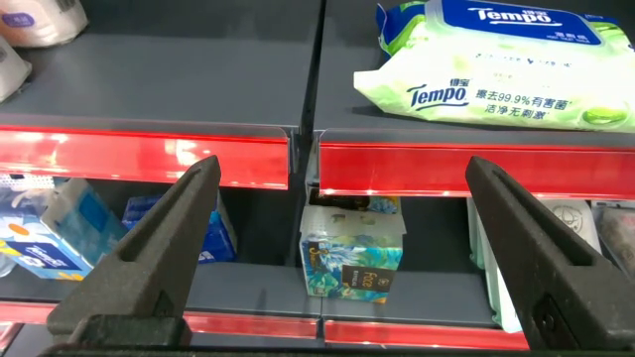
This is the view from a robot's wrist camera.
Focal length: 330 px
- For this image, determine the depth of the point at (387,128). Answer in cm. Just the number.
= 23
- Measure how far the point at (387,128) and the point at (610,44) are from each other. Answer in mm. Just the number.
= 144
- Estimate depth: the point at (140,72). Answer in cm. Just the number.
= 29
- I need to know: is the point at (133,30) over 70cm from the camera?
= No.
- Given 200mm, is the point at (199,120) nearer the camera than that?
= No.
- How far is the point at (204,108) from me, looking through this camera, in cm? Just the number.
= 25
